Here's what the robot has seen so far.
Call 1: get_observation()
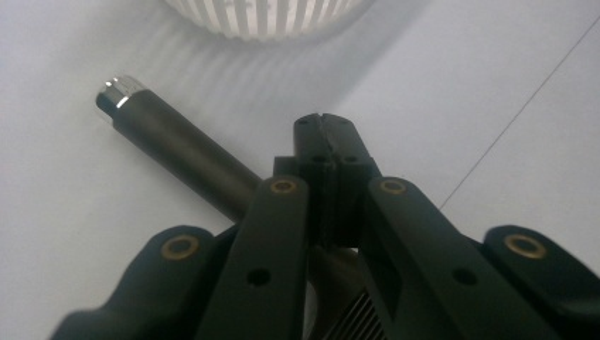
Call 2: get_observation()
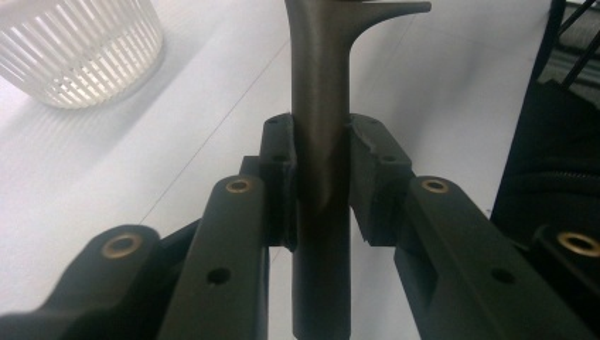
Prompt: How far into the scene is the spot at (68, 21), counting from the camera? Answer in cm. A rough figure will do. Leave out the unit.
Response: 20

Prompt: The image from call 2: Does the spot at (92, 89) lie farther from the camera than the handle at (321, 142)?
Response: Yes.

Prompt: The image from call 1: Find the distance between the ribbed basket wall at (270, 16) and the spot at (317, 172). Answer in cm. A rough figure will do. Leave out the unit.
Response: 7

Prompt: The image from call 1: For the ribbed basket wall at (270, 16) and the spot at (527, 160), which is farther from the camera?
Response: spot at (527, 160)

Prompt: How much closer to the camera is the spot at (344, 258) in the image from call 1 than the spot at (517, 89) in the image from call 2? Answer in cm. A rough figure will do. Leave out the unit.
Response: 14

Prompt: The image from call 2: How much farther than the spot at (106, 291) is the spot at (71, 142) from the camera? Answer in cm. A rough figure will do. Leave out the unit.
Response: 19

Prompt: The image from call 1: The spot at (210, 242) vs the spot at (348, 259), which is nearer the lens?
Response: spot at (210, 242)

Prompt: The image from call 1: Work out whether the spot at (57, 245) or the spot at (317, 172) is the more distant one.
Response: spot at (57, 245)

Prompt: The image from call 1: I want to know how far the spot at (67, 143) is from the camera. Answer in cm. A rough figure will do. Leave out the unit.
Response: 12

